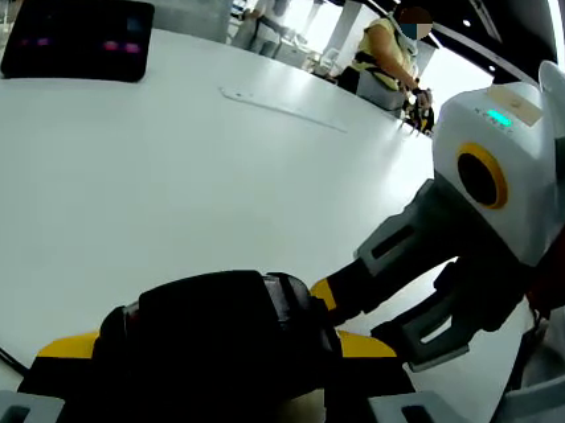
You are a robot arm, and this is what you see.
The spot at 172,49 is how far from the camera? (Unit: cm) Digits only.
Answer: 56.5
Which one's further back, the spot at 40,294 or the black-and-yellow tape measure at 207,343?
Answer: spot at 40,294
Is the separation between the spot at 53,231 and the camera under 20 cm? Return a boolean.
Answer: true
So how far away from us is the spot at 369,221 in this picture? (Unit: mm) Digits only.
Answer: 341
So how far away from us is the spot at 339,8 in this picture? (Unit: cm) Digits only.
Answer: 535.8
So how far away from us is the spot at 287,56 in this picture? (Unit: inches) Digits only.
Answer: 115.2
